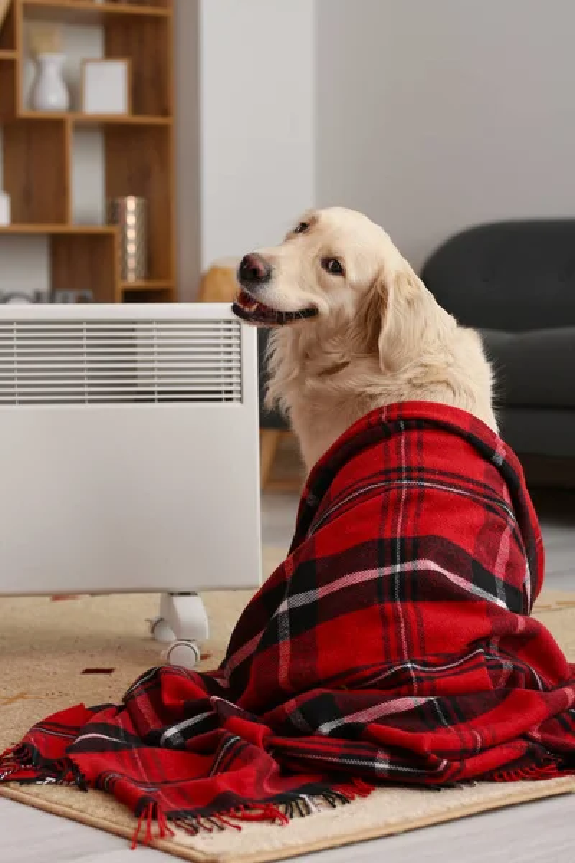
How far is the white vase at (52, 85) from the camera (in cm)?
514.1
